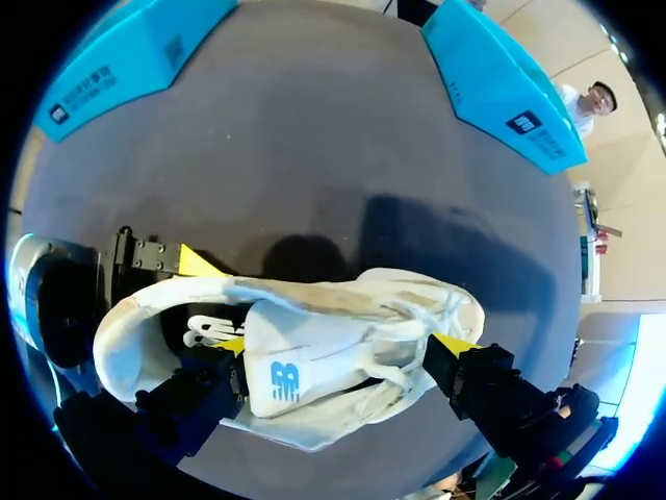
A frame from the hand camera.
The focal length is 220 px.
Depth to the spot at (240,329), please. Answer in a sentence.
The distance from the camera to the spot at (240,329) is 13.0cm.

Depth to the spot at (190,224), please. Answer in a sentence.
The distance from the camera to the spot at (190,224) is 15.7cm.

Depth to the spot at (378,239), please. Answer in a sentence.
The distance from the camera to the spot at (378,239) is 20.5cm.

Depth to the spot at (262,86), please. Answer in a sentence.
The distance from the camera to the spot at (262,86) is 17.9cm.

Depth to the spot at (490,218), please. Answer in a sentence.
The distance from the camera to the spot at (490,218) is 25.4cm.

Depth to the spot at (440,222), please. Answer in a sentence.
The distance from the camera to the spot at (440,222) is 22.7cm.

